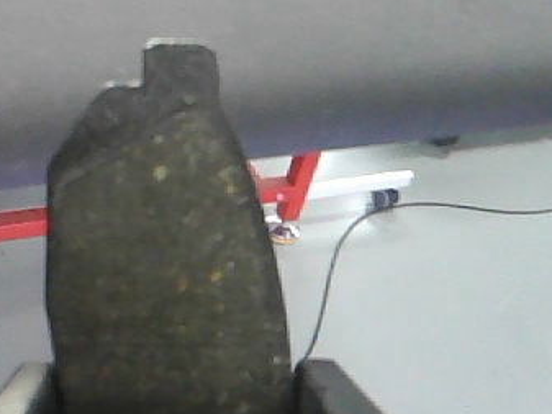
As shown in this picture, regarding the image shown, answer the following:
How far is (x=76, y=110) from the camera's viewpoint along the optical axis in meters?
0.61

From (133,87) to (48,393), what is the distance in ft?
0.15

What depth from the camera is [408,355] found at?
66.87 inches

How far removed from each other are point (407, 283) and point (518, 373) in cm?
29.6

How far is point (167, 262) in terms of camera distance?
115 millimetres

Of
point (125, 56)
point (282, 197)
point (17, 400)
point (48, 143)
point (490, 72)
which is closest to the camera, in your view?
point (17, 400)

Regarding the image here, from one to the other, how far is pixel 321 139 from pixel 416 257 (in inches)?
49.95

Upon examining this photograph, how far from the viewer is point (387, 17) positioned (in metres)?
0.81

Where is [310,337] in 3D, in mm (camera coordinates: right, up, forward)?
(69, -270, 1675)

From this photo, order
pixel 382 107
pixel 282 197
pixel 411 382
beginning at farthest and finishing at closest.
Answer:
pixel 282 197
pixel 411 382
pixel 382 107

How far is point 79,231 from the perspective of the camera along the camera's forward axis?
0.375 ft

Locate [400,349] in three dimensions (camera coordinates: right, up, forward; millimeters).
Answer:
(253, -294, 1706)

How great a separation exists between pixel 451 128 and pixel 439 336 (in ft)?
3.45

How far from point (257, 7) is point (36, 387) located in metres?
0.69

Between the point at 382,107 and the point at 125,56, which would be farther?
the point at 382,107

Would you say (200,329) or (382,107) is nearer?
(200,329)

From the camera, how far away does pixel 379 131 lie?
757 millimetres

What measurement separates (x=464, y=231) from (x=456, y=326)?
341mm

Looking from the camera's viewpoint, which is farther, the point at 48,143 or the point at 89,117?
the point at 48,143

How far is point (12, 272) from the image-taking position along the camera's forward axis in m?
1.62

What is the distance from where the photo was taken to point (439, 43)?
79.2 centimetres

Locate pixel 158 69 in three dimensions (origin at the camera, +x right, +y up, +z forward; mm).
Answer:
(-17, 20, 119)

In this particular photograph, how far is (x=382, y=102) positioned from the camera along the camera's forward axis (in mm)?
740
